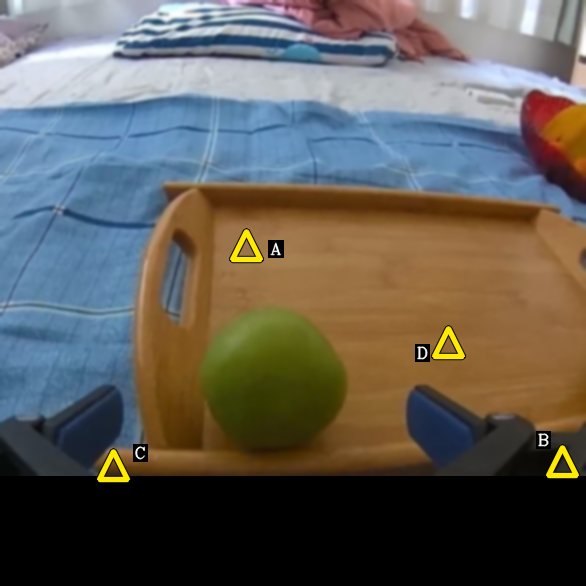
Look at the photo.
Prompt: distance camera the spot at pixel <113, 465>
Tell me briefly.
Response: Around 6 inches.

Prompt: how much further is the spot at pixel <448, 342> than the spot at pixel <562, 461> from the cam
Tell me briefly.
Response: The gap is 8 inches.

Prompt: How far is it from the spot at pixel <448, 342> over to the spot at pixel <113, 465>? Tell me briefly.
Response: It comes to 8 inches.

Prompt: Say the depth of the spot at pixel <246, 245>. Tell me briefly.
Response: Approximately 13 inches.

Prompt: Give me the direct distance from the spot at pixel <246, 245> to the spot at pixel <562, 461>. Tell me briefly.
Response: Just about 11 inches.

